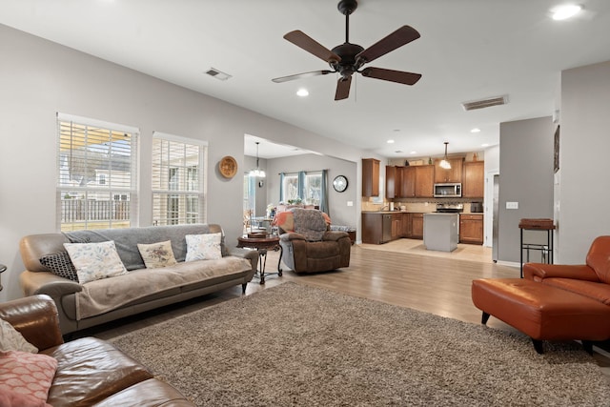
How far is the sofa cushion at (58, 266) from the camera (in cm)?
267.6
